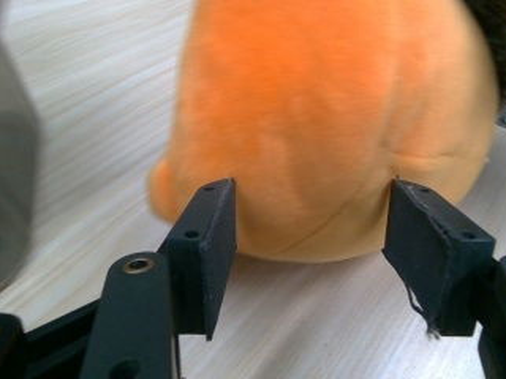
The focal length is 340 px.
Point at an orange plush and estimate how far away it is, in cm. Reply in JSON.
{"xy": [337, 90], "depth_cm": 10.9}
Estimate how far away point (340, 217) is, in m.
0.107
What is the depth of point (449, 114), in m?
0.118
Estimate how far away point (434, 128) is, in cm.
11.0
